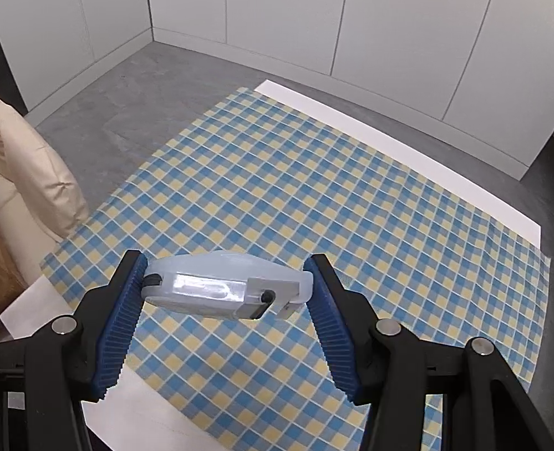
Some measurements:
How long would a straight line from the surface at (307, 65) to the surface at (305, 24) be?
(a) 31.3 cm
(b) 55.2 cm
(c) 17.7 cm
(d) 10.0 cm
c
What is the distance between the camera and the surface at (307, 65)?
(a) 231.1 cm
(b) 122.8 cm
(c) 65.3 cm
b
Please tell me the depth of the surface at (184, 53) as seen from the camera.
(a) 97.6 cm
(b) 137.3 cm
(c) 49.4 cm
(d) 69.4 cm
b
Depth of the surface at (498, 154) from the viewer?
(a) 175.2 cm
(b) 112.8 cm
b
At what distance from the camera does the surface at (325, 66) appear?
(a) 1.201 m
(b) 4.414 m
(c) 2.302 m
a
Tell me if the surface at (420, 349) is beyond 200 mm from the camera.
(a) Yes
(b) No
b
